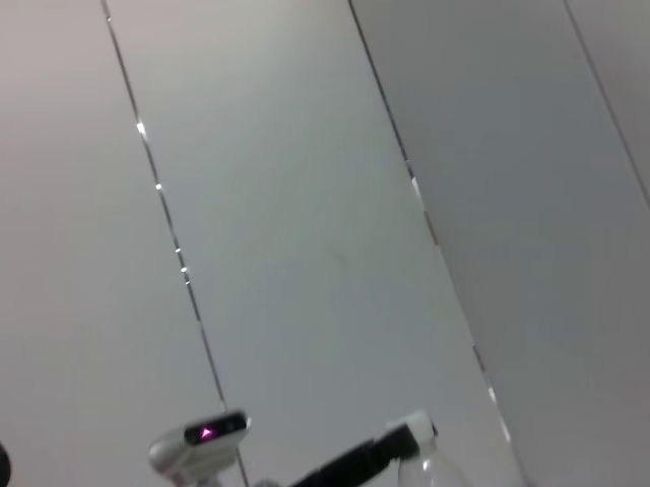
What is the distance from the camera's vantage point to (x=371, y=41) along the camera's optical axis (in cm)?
104.1

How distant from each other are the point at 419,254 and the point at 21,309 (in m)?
0.582

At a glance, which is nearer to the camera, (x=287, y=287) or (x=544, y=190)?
(x=544, y=190)

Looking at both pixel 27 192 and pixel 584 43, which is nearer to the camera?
pixel 584 43

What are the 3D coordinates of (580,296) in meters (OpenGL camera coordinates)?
(0.303, -0.063, -0.757)

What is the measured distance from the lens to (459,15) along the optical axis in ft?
2.752

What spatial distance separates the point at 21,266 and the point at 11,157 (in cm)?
15.2

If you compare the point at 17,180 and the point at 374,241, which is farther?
the point at 374,241

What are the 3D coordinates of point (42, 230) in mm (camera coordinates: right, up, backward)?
(-392, 19, -840)

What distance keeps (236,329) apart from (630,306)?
20.22 inches

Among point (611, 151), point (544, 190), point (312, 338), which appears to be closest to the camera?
point (611, 151)

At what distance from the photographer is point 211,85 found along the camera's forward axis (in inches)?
37.72

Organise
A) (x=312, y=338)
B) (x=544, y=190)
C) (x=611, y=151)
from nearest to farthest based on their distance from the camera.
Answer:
1. (x=611, y=151)
2. (x=544, y=190)
3. (x=312, y=338)

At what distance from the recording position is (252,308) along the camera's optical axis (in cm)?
90.3

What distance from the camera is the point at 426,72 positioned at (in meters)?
0.931

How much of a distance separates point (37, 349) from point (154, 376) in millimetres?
153

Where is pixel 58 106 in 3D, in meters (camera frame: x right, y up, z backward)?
(-0.389, 0.198, -0.883)

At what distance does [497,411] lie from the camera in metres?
0.970

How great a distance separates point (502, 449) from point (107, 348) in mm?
607

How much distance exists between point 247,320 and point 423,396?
0.967ft

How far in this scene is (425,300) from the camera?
0.980 metres

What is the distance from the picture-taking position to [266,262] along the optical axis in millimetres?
924

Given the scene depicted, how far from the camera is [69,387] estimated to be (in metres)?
0.811
